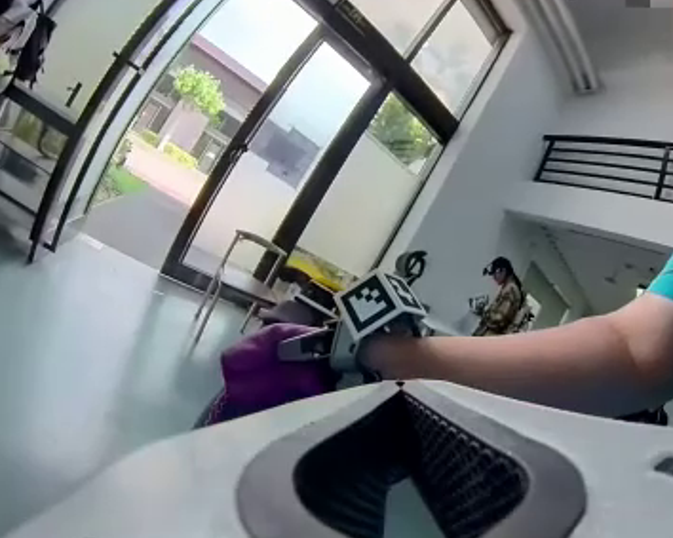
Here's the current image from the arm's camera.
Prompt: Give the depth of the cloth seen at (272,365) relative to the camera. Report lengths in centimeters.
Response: 38.8 centimeters.

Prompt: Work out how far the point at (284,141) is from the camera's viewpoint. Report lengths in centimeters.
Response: 226.7 centimeters.

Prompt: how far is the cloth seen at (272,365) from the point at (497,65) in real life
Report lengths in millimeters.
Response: 3924 millimeters.

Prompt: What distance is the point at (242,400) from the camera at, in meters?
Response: 0.388 meters.

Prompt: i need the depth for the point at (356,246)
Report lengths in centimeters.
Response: 285.1 centimeters.

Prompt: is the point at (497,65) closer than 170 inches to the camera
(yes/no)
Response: Yes.

